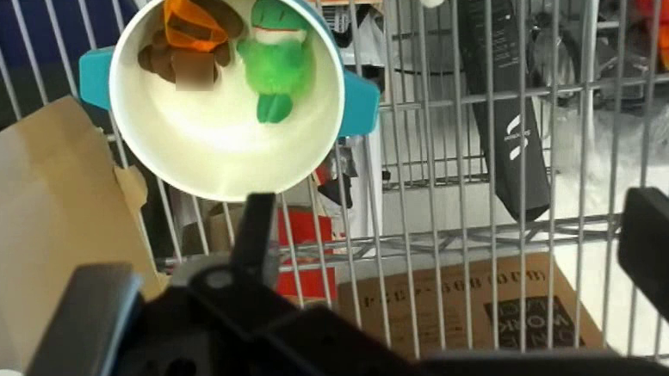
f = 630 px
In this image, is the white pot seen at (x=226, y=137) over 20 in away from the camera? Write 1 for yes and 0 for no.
0

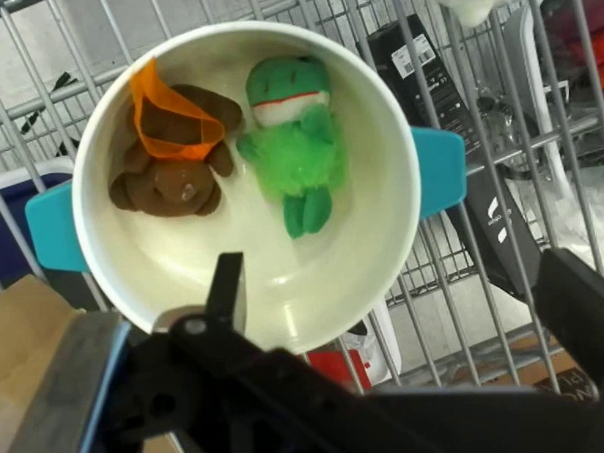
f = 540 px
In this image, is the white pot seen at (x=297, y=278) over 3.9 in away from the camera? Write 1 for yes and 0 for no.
1

